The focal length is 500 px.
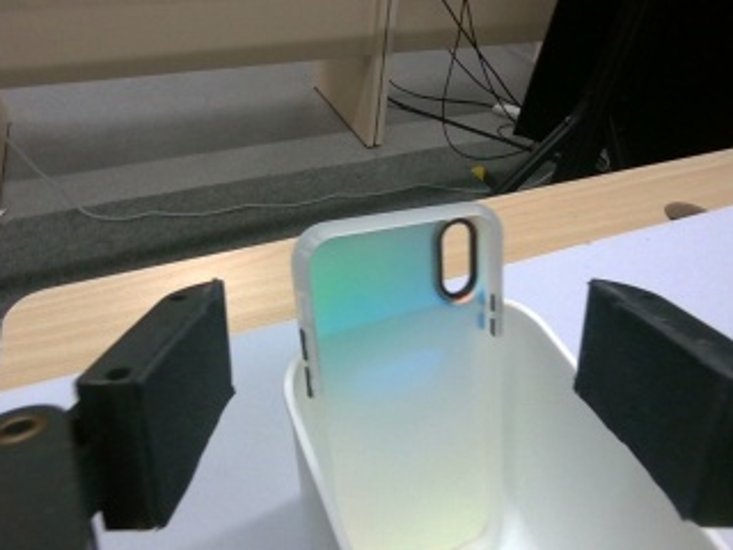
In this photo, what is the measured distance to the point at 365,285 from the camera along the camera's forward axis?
6.40 inches

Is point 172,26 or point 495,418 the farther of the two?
point 172,26

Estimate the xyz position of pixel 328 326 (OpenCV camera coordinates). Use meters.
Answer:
(-0.012, 0.017, 0.163)

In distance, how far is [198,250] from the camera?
1.27 metres

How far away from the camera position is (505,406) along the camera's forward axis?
20.3 cm

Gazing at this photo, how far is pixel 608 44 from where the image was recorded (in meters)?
1.23

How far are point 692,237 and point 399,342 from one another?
1.094 ft

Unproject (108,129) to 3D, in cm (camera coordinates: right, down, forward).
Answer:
(-85.6, -48.3, 163.6)

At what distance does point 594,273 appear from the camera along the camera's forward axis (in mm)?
350

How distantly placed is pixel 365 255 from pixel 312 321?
27mm

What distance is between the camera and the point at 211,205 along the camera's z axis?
1403 mm

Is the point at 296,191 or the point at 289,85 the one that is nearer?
the point at 296,191

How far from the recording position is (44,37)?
109.5 cm

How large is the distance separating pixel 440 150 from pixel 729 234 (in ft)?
4.49

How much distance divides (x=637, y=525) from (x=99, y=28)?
4.425ft

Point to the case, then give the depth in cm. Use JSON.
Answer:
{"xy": [397, 379], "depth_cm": 18.5}

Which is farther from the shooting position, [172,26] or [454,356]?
[172,26]

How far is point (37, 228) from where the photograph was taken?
1279 millimetres
